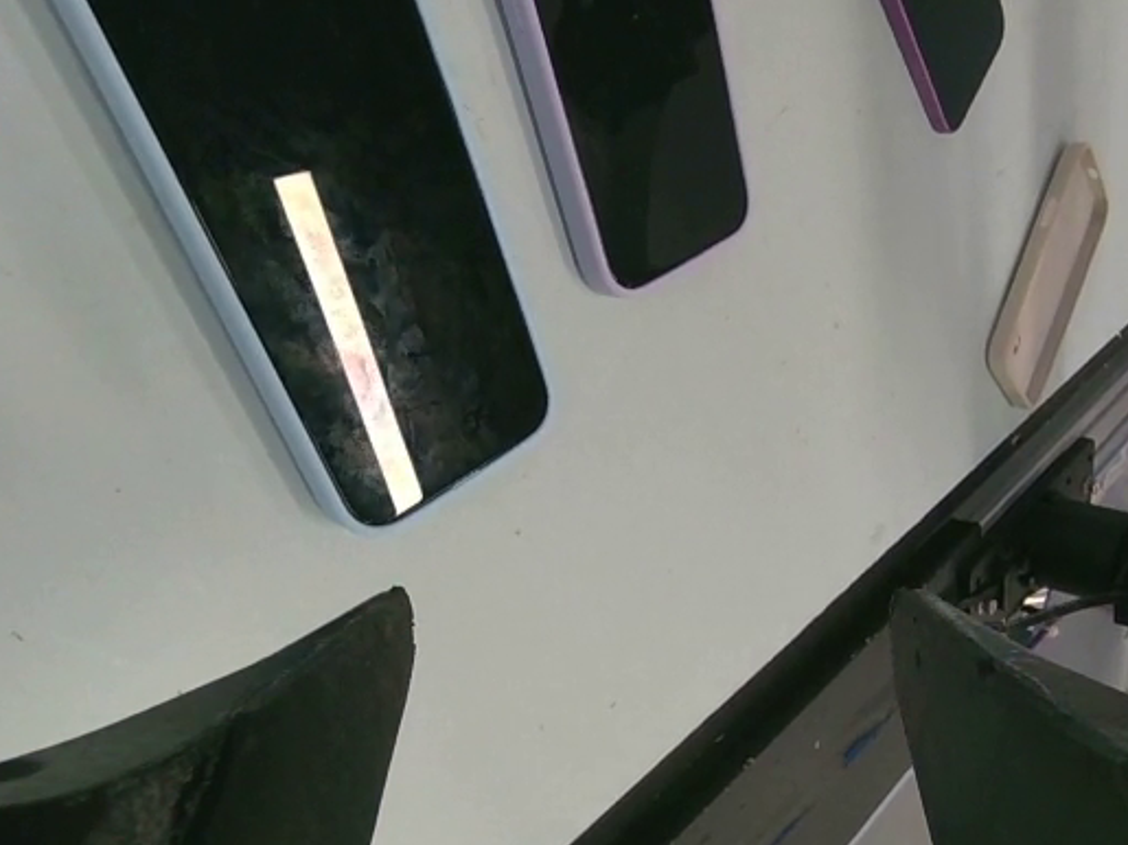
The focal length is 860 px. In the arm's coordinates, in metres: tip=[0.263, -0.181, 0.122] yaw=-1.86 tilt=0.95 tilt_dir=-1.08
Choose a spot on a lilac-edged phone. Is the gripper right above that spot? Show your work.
Lilac-edged phone: at (642, 121)
Where the gripper would land: (367, 504)
Error right in the image ≈ 0.097 m
Error up in the image ≈ 0.101 m
Image right, in the arm's axes = (cos(yaw), sin(yaw)) = (cos(-1.86), sin(-1.86)) = (-0.285, -0.958)
Image up, in the arm's axes = (-sin(yaw), cos(yaw)) = (0.958, -0.285)
Move = error right × image right + error up × image up = 0.097 × (-0.285, -0.958) + 0.101 × (0.958, -0.285) = (0.069, -0.122) m
New position = tip + move = (0.263, -0.181) + (0.069, -0.122) = (0.332, -0.303) m
Distance to move = √(0.069² + (-0.122)²) = 0.140 m
Lined up (within 0.02 m)? 0.140 ≥ 0.02, so no
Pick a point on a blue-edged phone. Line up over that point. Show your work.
Blue-edged phone: at (325, 241)
Where the gripper would land: (367, 504)
Error right in the image ≈ -0.006 m
Error up in the image ≈ 0.064 m
Image right, in the arm's axes = (cos(yaw), sin(yaw)) = (cos(-1.86), sin(-1.86)) = (-0.285, -0.958)
Image up, in the arm's axes = (-sin(yaw), cos(yaw)) = (0.958, -0.285)
Move = error right × image right + error up × image up = -0.006 × (-0.285, -0.958) + 0.064 × (0.958, -0.285) = (0.063, -0.012) m
New position = tip + move = (0.263, -0.181) + (0.063, -0.012) = (0.326, -0.193) m
Distance to move = √(0.063² + (-0.012)²) = 0.064 m
Lined up before the move (within 0.02 m)? 0.064 ≥ 0.02, so no
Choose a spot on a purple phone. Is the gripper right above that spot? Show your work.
Purple phone: at (942, 40)
Where the gripper would land: (367, 504)
Error right in the image ≈ 0.287 m
Error up in the image ≈ 0.156 m
Image right, in the arm's axes = (cos(yaw), sin(yaw)) = (cos(-1.86), sin(-1.86)) = (-0.285, -0.958)
Image up, in the arm's axes = (-sin(yaw), cos(yaw)) = (0.958, -0.285)
Move = error right × image right + error up × image up = 0.287 × (-0.285, -0.958) + 0.156 × (0.958, -0.285) = (0.068, -0.319) m
New position = tip + move = (0.263, -0.181) + (0.068, -0.319) = (0.331, -0.500) m
Distance to move = √(0.068² + (-0.319)²) = 0.326 m
Lined up (within 0.02 m)? 0.326 ≥ 0.02, so no
